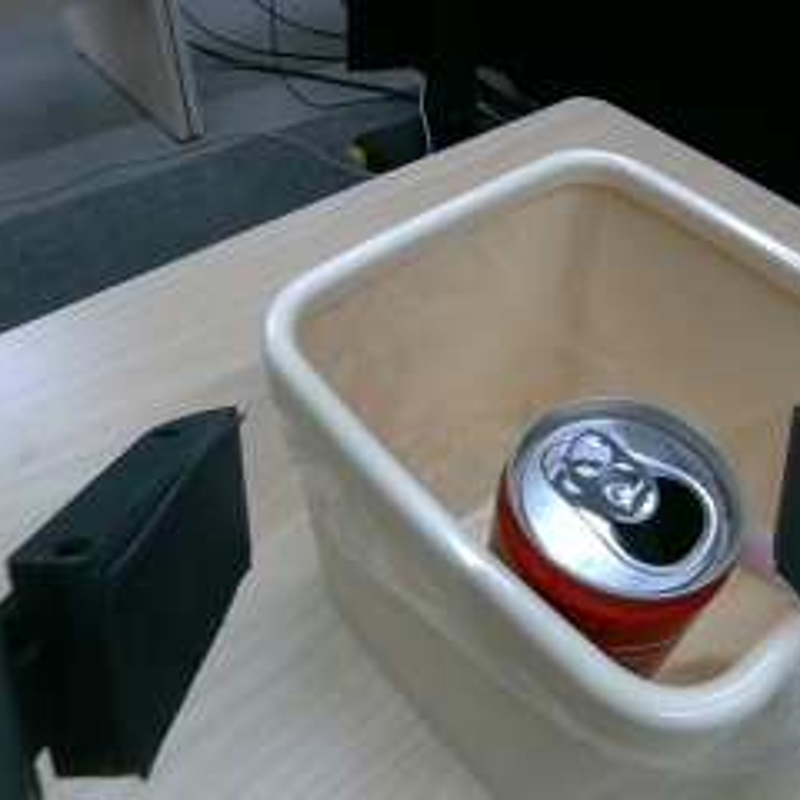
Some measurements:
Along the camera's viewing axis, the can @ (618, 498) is 16 centimetres out.
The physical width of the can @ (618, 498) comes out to 5 centimetres.
